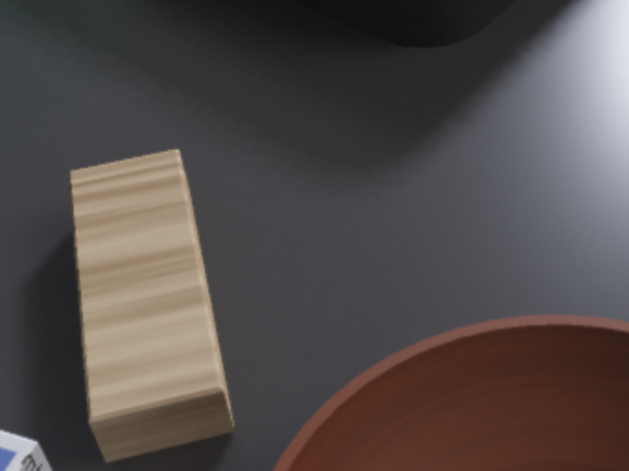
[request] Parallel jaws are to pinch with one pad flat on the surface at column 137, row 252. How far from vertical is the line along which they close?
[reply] 0°.
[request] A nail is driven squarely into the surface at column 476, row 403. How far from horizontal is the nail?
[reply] 41°.
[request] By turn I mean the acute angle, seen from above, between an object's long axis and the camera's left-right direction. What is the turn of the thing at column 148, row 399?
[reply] 78°.
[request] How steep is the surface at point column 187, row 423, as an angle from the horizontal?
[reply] 90°.
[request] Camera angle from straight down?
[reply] 44°.
